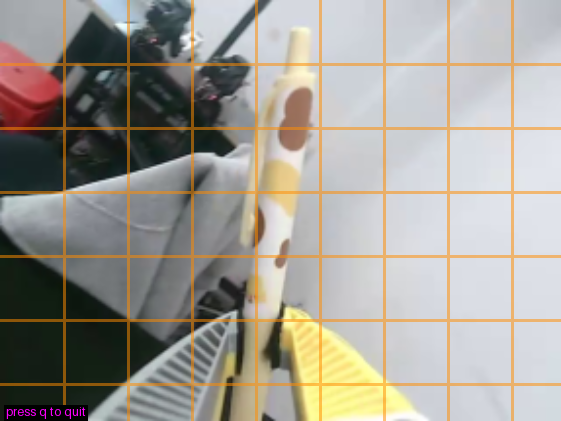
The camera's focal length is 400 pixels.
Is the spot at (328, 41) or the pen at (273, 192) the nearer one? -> pen at (273, 192)
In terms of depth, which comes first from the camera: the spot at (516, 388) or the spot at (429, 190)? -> spot at (516, 388)
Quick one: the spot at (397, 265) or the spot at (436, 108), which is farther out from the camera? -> spot at (436, 108)
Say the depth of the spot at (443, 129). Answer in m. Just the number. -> 1.292
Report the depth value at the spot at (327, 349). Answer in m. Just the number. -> 0.103
